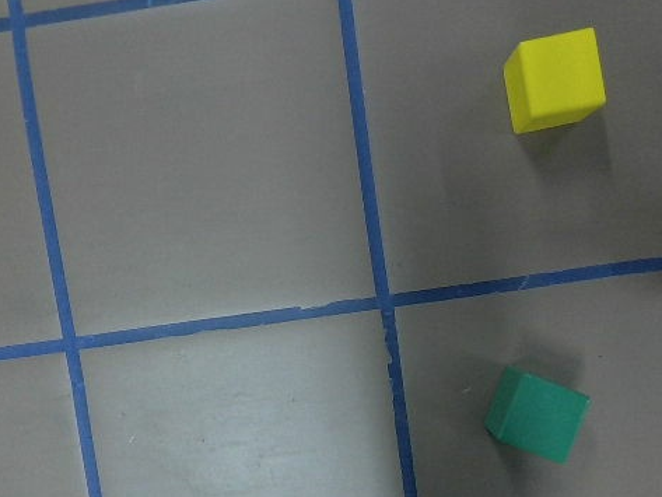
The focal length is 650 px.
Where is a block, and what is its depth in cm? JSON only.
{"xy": [553, 73], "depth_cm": 42.0}
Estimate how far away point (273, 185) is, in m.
0.477
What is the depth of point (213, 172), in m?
0.477
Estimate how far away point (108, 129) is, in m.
0.476
